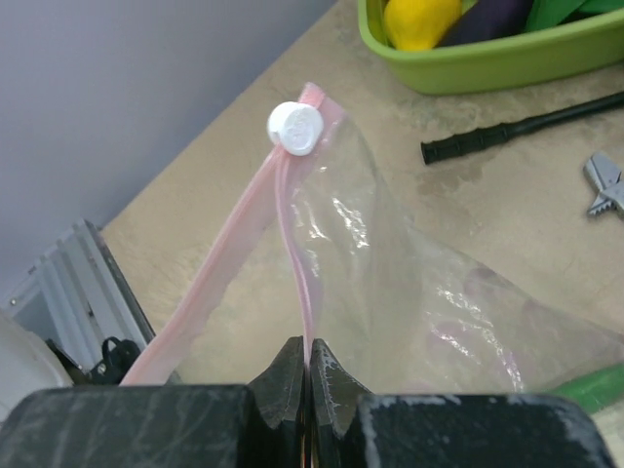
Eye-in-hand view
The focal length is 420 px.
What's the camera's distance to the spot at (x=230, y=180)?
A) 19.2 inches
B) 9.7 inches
A
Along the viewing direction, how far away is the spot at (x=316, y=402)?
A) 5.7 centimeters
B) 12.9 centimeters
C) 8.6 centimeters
C
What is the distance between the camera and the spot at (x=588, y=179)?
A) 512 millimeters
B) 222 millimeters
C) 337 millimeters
C
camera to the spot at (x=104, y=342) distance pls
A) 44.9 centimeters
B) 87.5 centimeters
A
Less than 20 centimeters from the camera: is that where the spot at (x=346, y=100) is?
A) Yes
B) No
B
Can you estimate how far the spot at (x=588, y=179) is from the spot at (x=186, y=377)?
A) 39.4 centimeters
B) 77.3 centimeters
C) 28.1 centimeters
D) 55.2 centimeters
A
